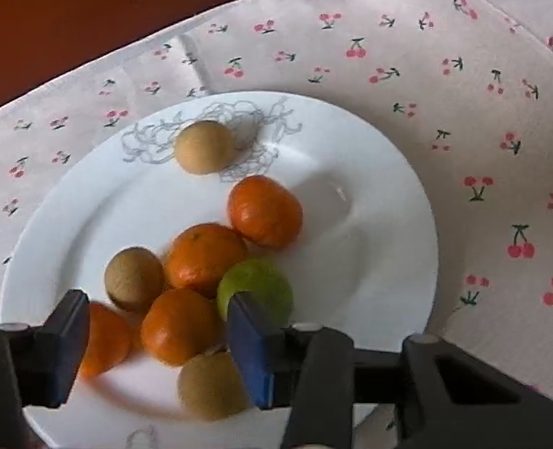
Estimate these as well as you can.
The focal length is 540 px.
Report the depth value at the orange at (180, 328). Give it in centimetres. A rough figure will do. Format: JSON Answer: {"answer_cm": 20}
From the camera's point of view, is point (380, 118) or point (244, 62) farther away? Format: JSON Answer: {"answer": "point (244, 62)"}
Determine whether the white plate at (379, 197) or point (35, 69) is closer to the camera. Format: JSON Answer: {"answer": "white plate at (379, 197)"}
